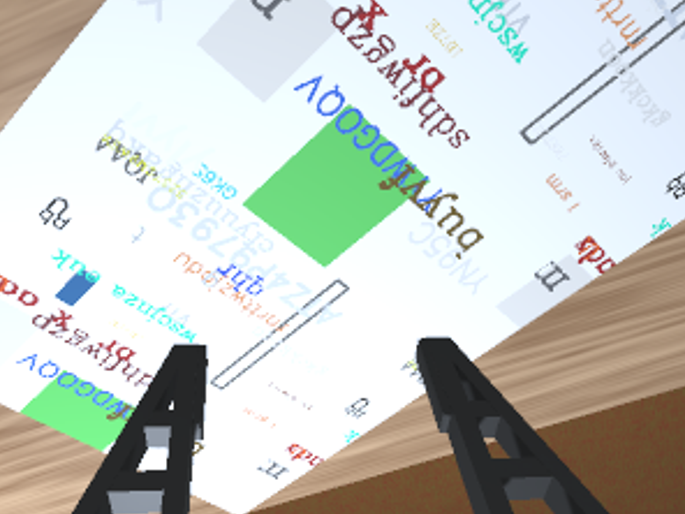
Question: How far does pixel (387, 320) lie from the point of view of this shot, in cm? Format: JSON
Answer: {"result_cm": 26.3}

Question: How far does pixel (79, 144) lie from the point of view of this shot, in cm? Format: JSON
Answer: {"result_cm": 19.2}

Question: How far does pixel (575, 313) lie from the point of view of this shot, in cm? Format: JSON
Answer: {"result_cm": 27.9}

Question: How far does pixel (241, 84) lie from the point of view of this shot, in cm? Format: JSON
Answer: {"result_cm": 19.0}

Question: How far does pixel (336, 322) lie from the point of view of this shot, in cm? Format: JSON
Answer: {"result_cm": 25.9}

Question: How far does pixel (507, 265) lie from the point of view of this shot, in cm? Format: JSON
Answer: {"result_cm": 25.5}

